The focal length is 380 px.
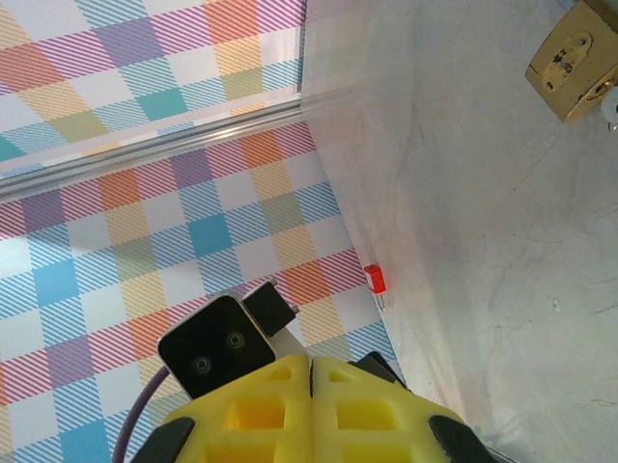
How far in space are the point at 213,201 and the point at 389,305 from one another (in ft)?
1.536

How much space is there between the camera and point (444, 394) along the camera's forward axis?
1.832 feet

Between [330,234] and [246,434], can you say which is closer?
[246,434]

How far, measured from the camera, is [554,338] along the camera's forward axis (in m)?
0.293

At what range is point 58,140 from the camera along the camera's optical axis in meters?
0.797

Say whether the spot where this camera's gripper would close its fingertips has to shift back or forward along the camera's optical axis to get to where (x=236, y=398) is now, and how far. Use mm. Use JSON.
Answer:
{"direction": "back", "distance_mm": 22}

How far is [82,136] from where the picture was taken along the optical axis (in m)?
0.807

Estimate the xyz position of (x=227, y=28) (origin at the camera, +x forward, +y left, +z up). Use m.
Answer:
(0.665, 0.136, 0.362)

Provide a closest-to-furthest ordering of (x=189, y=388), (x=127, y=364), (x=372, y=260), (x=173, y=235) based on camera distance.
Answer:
(x=189, y=388)
(x=372, y=260)
(x=127, y=364)
(x=173, y=235)

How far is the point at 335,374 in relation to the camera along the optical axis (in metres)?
0.080

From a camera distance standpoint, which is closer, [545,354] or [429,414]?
[429,414]

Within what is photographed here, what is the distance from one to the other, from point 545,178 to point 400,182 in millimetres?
236

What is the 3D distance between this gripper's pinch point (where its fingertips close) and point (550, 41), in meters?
0.217

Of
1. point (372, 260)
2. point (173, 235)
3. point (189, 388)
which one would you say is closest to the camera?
point (189, 388)

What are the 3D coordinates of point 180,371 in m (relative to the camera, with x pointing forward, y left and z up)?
(0.167, 0.055, -0.061)

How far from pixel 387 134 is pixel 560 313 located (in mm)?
284

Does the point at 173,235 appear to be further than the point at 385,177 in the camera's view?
Yes

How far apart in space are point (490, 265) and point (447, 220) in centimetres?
6.9

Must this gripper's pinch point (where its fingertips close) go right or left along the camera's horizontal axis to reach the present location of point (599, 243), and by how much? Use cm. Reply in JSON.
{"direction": "right", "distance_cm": 17.8}

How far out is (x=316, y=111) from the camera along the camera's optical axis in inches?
30.74

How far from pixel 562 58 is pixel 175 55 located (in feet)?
2.150

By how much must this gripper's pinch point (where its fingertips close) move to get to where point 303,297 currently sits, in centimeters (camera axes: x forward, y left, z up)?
(75.0, 0.3, -10.9)

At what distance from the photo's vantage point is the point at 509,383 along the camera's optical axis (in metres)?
0.376

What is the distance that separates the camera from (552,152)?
241 mm

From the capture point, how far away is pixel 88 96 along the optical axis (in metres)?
0.711

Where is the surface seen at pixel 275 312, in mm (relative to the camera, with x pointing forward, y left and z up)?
(179, 14, -37)

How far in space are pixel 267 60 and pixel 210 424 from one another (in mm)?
812
